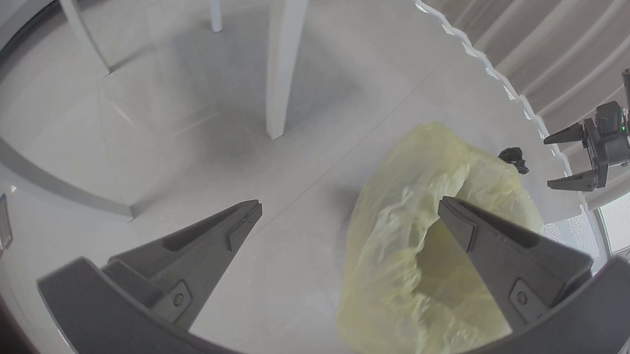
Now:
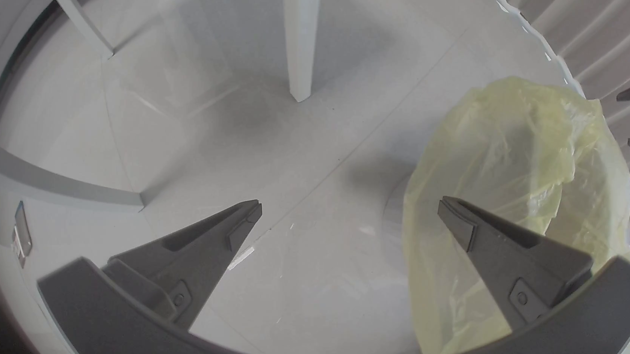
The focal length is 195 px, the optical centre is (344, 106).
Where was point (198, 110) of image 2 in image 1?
[186, 138]
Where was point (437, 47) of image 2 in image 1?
[399, 93]
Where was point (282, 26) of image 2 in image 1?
[264, 69]
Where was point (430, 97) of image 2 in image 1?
[387, 138]
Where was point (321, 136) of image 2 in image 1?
[290, 169]
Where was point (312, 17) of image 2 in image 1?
[286, 81]
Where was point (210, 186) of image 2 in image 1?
[193, 204]
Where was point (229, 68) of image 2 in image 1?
[215, 104]
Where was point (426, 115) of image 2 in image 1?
[382, 154]
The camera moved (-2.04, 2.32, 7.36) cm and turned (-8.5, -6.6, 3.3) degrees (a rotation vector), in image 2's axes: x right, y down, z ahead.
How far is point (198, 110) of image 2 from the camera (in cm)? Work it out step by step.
In image 1: (186, 138)
Lens distortion: too large to triangulate
Depth ~ 29.0 cm
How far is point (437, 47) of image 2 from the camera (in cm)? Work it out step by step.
In image 1: (399, 93)
Lens distortion: too large to triangulate
Depth ~ 49.5 cm
